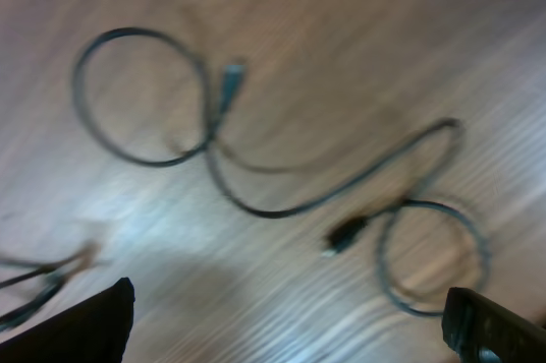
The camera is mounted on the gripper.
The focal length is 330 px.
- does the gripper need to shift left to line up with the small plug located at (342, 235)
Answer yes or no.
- no
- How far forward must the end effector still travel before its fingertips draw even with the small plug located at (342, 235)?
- Close to 0.193 metres.
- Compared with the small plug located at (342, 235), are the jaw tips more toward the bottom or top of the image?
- The jaw tips are nearer the bottom of the image than the small plug located at (342, 235).
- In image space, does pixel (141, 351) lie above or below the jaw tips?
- In the camera image, pixel (141, 351) is below the jaw tips.
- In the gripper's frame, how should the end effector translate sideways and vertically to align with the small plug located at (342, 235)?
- Move 0.046 metres right and 0.105 metres down.
